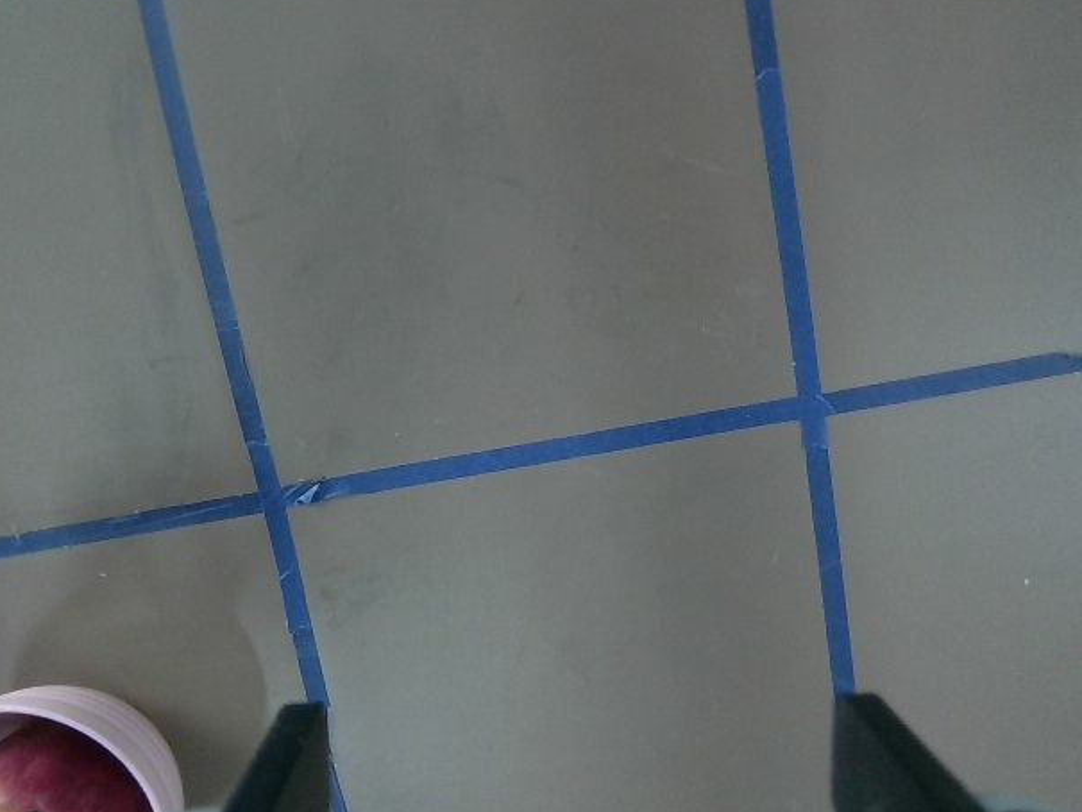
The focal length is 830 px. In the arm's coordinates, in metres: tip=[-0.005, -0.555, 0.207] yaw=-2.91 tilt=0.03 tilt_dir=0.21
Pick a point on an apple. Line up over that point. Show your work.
Apple: at (47, 769)
Where the gripper would land: (559, 504)
Gap right in the image ~ -0.208 m
Gap up in the image ~ -0.096 m
Image right, in the arm's axes = (cos(yaw), sin(yaw)) = (cos(-2.91), sin(-2.91)) = (-0.973, -0.230)
Image up, in the arm's axes = (-sin(yaw), cos(yaw)) = (0.230, -0.973)
Move = gap right * image right + gap up * image up = -0.208 * (-0.973, -0.230) + (-0.096) * (0.230, -0.973) = (0.180, 0.141) m
Goal = tip + move = (-0.005, -0.555) + (0.180, 0.141) = (0.175, -0.414) m
Length of the move = sqrt(0.180**2 + 0.141**2) = 0.229 m
Lined up already (within 0.02 m)? 0.229 >= 0.02, so no
